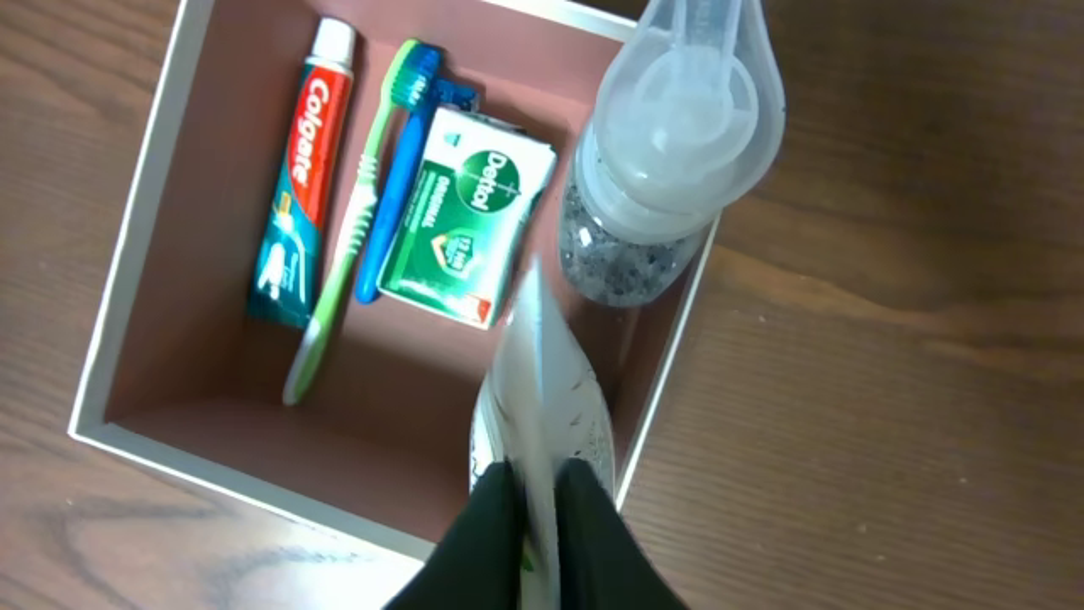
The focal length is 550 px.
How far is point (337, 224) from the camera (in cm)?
27.3
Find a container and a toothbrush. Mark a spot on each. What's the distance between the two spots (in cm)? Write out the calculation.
Container: pixel (348, 463), depth ≈ 23.9 cm
Toothbrush: pixel (412, 70), depth ≈ 24.4 cm
Offset across the image ≈ 17.6 cm
Depth offset = 24.4 - 23.9 = 0.5 cm
Total distance = √(offset across the image² + depth offset²) = √(17.6² + 0.5²) = 17.6 cm
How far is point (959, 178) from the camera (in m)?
0.25
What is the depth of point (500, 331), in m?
0.27
